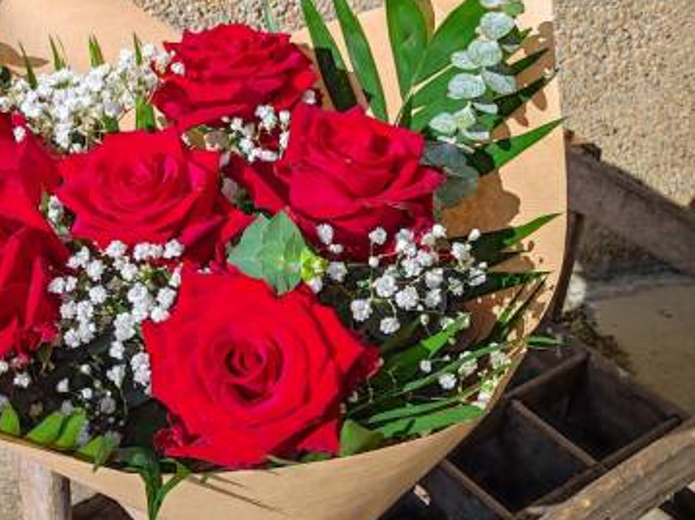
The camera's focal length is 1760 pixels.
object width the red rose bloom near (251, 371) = 0.10m
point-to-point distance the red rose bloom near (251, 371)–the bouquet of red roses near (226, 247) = 0.09m
